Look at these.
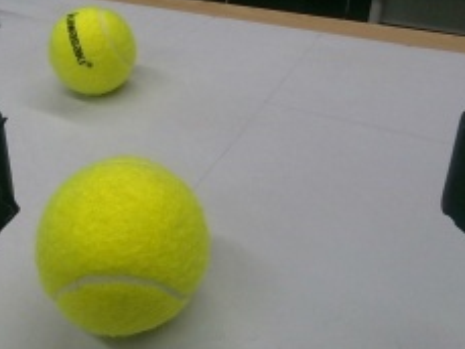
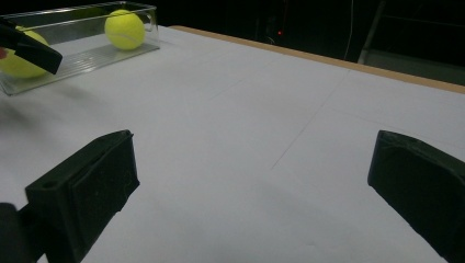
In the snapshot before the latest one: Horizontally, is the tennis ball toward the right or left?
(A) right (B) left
(B) left
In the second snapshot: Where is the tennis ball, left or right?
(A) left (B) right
(A) left
